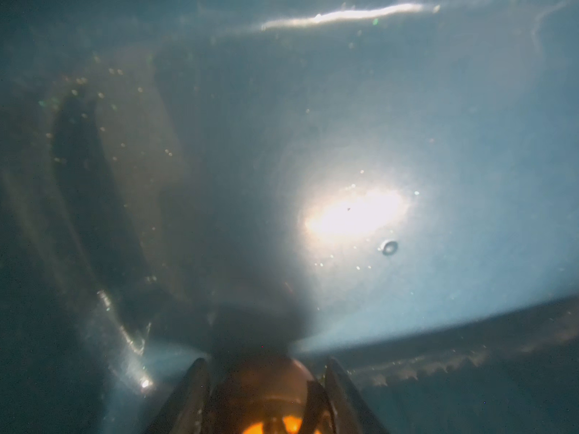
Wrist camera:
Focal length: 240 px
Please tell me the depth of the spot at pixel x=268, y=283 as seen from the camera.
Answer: 4 inches
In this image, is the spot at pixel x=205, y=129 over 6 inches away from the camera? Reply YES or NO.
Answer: NO
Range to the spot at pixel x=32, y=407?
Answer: 2 inches
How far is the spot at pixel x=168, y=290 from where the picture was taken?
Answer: 3 inches
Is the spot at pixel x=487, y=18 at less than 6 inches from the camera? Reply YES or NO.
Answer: YES
